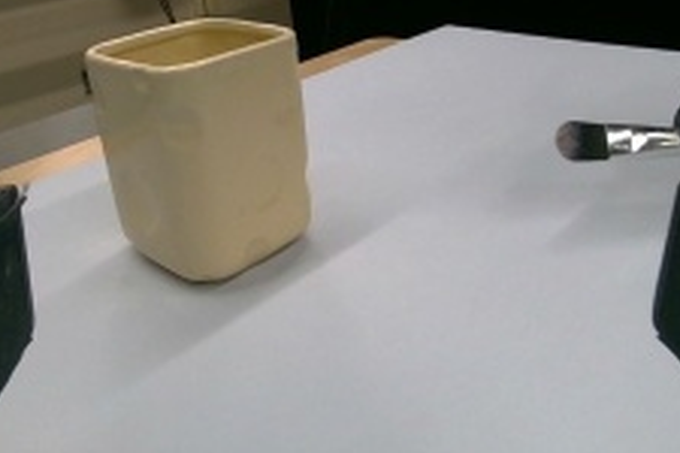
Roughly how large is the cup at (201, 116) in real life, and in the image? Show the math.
True span ≈ 13.7 cm
Edges: (185, 21), (228, 277)
Span in pixels = √((228 − 185)² + (277 − 21)²) = 260 px
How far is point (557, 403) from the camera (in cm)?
22.7
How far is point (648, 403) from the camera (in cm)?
22.3
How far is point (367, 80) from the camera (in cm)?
58.8
